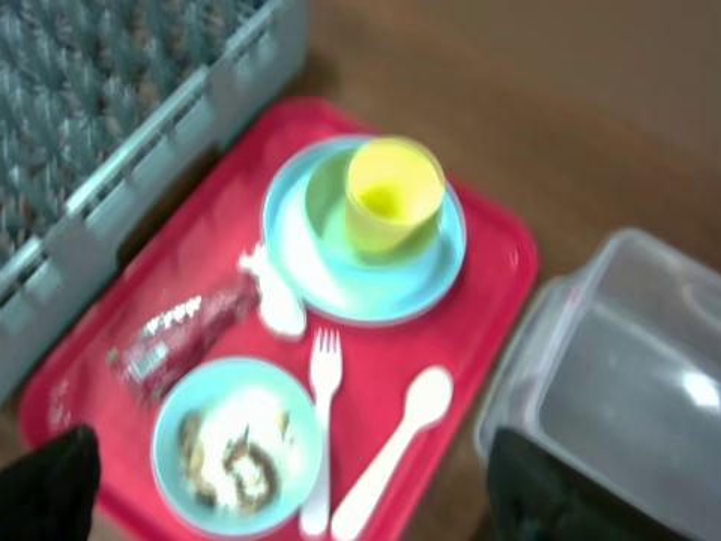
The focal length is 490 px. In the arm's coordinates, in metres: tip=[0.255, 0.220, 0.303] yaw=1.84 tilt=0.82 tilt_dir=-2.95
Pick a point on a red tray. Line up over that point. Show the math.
Red tray: pixel (185, 262)
Spot straight below the gripper: (259, 464)
Gap right in the picture ≈ -0.073 m
Gap up in the picture ≈ 0.168 m
Picture right, in the arm's axes = (cos(yaw), sin(yaw)) = (cos(1.84), sin(1.84)) = (-0.266, 0.964)
Picture up, in the arm's axes = (-sin(yaw), cos(yaw)) = (-0.964, -0.266)
Move = gap right × picture right + gap up × picture up = -0.073 × (-0.266, 0.964) + 0.168 × (-0.964, -0.266) = (-0.143, -0.115) m
Goal = tip + move = (0.255, 0.220) + (-0.143, -0.115) = (0.112, 0.105) m
Distance to move = √((-0.143)² + (-0.115)²) = 0.184 m
Lined up to begin with (within 0.02 m)? 0.184 ≥ 0.02, so no
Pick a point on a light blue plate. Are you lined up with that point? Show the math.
Light blue plate: pixel (229, 374)
Spot straight below the gripper: (259, 464)
Gap right in the picture ≈ -0.027 m
Gap up in the picture ≈ 0.064 m
Picture right, in the arm's axes = (cos(yaw), sin(yaw)) = (cos(1.84), sin(1.84)) = (-0.266, 0.964)
Picture up, in the arm's axes = (-sin(yaw), cos(yaw)) = (-0.964, -0.266)
Move = gap right × picture right + gap up × picture up = -0.027 × (-0.266, 0.964) + 0.064 × (-0.964, -0.266) = (-0.055, -0.043) m
Goal = tip + move = (0.255, 0.220) + (-0.055, -0.043) = (0.200, 0.177) m
Distance to move = √((-0.055)² + (-0.043)²) = 0.070 m
Lined up (within 0.02 m)? 0.070 ≥ 0.02, so no
